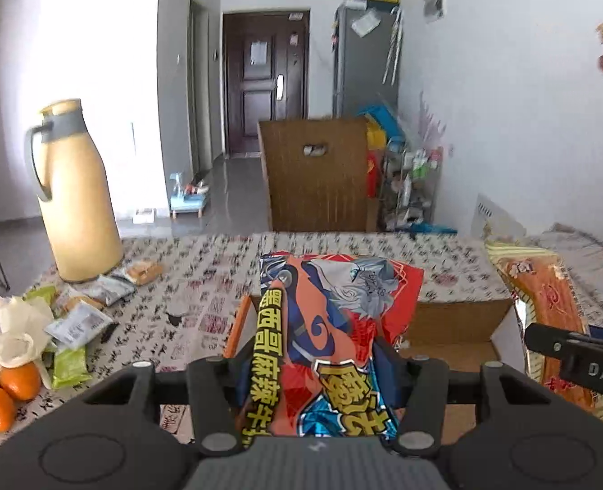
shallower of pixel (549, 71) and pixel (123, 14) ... pixel (549, 71)
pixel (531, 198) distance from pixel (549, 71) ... 0.51 meters
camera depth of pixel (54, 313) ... 0.38 meters
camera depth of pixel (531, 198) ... 1.07 meters
